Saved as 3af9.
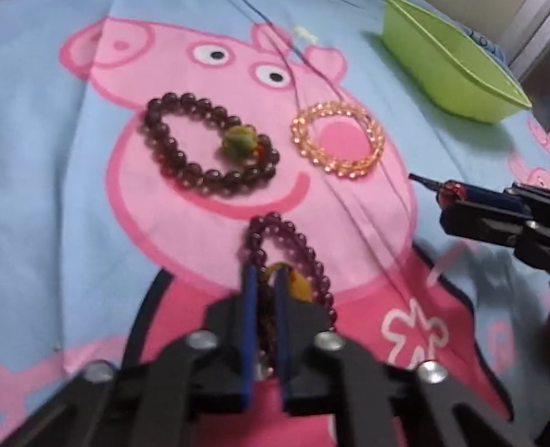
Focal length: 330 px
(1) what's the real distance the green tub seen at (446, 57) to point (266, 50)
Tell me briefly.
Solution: Straight line: 160 mm.
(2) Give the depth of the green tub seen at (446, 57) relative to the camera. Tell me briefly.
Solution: Around 238 mm.
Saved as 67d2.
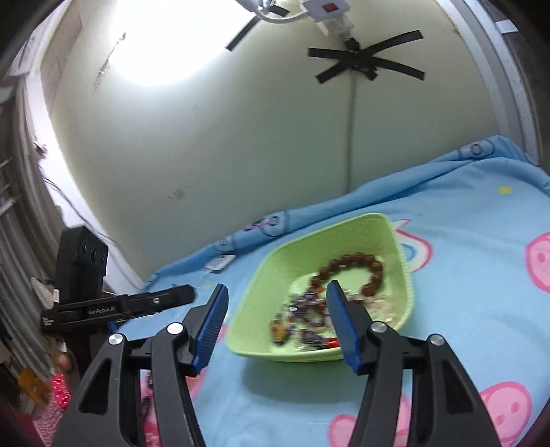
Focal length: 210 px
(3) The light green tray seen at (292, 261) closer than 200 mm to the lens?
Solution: no
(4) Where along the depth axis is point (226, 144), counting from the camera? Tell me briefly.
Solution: 395 mm.
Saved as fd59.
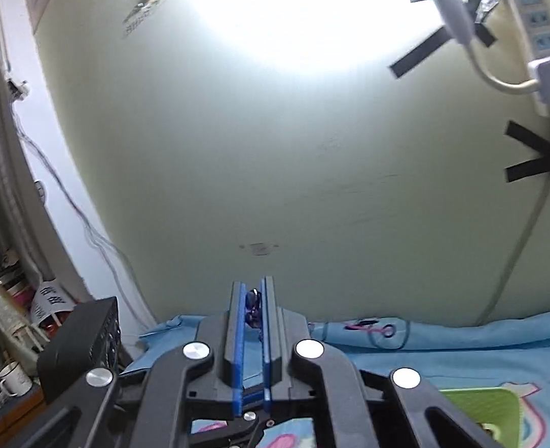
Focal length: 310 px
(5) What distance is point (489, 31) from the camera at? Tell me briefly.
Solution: 236 mm from the camera.
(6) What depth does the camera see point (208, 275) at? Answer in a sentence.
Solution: I'd say 674 mm.
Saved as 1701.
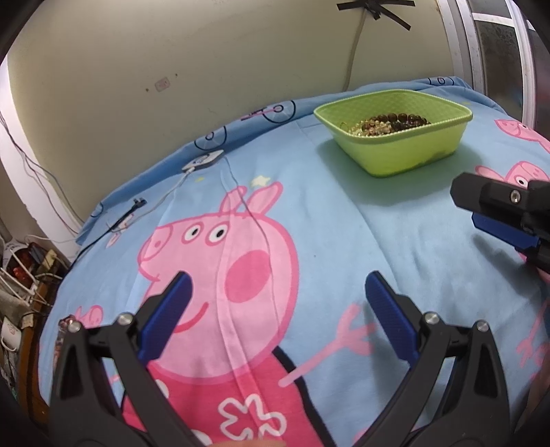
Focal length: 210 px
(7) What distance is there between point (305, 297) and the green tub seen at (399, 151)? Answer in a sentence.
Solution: That's roughly 148 mm.
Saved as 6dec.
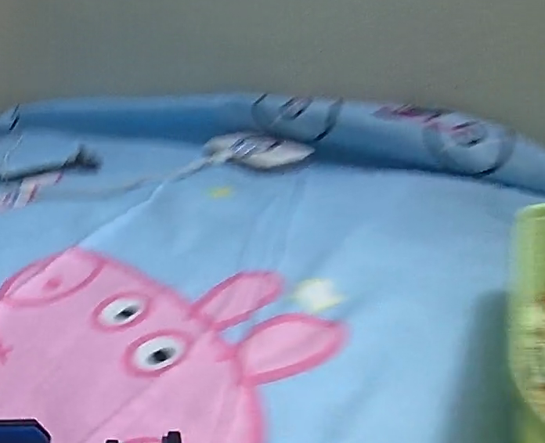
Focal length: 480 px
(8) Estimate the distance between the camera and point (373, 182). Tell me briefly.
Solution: Looks like 383 mm.
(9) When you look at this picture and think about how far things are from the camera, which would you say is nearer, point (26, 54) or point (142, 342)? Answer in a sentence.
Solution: The closer one is point (142, 342).
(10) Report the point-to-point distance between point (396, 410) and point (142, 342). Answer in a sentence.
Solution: It comes to 128 mm.
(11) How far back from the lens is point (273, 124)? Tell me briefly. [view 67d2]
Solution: Somewhere near 351 mm.
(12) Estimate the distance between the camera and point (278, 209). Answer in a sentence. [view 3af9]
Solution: The depth is 155 mm.
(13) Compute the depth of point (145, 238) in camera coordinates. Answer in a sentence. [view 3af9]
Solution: It's about 124 mm away.
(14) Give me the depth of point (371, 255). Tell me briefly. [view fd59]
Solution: 446 mm or so.
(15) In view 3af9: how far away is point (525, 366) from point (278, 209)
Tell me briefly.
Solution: Just about 198 mm.
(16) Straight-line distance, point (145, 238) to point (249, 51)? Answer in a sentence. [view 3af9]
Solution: The distance is about 163 mm.
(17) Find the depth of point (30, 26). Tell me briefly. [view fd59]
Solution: 650 mm, roughly.
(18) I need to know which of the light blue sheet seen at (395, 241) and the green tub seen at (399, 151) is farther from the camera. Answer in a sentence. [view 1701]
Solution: The green tub is farther.
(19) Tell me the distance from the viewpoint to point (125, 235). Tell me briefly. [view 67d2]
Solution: Roughly 679 mm from the viewpoint.
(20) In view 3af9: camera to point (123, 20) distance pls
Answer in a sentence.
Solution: It's roughly 189 mm from the lens.
